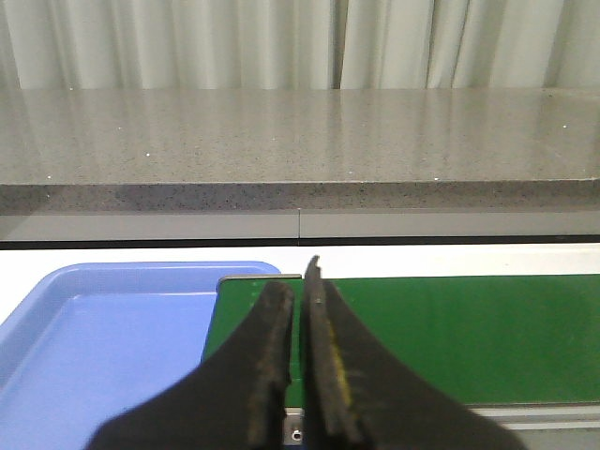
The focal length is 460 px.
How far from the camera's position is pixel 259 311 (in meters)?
0.097

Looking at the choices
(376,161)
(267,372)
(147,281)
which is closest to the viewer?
(267,372)

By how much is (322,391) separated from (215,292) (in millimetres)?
464

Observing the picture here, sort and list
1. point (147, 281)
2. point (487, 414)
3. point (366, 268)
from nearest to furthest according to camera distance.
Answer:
point (487, 414), point (147, 281), point (366, 268)

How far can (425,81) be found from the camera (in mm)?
1132

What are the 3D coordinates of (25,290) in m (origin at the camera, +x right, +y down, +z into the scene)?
(-0.318, 0.099, 0.536)

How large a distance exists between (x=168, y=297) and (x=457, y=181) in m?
0.382

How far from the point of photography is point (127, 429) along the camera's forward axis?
0.193 feet

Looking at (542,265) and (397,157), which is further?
(397,157)

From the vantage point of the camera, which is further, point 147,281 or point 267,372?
point 147,281

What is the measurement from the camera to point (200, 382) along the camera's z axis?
0.071 m

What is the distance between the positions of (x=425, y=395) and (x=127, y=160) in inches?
25.90

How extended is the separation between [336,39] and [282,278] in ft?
2.668

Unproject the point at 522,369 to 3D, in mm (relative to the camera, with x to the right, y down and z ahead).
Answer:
(157, 118, 329)

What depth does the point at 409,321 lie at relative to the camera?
38.0 cm

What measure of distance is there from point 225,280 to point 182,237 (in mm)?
217

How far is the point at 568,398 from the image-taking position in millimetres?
306

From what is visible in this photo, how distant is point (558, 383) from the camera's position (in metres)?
0.317

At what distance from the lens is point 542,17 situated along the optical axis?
3.527 feet

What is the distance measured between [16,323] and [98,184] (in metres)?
0.200

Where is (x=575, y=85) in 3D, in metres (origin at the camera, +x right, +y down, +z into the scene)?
(0.694, -0.299, 1.173)

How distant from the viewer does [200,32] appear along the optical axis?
3.520 ft

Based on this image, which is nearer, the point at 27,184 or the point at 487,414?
the point at 487,414
